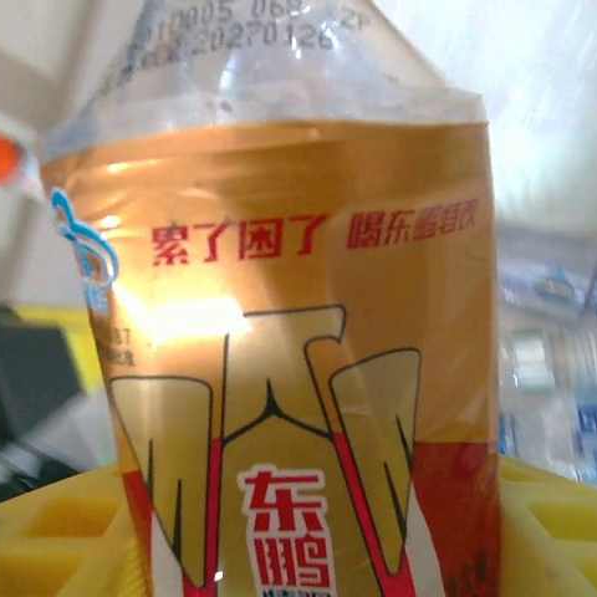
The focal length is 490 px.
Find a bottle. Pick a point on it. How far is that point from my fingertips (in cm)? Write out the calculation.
Where the fingertips would meet: at (330, 473), depth ≈ 9.4 cm
Bottle: at (551, 274), depth ≈ 32.2 cm
Forward = object depth − fingertip depth = 32.2 − 9.4 = 22.8 cm
Right of the fingertips ≈ 15.0 cm
Down from the fingertips ≈ -5.0 cm
Distance = √(forward² + right² + down²) = √(22.8² + 15.0² + (-5.0)²) = 27.7 cm
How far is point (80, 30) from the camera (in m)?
0.665
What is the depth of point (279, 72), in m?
0.063
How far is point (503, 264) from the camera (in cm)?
33.9
